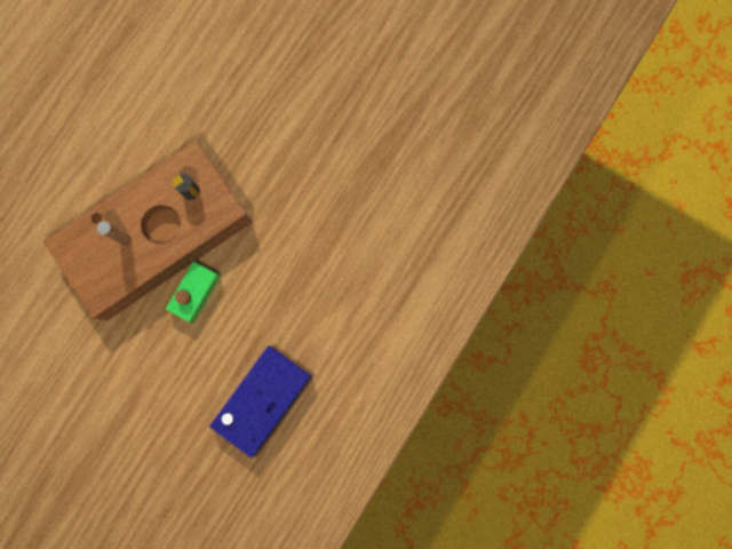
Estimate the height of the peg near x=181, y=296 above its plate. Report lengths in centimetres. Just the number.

1.4

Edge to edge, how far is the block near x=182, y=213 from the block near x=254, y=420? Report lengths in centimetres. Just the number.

13.7

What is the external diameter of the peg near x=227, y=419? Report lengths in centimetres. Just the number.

1.1

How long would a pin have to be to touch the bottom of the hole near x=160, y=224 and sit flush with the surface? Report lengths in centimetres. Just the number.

2.2

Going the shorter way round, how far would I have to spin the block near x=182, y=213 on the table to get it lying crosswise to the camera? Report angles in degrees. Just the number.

35

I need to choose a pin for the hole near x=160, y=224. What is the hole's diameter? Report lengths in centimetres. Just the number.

4.6

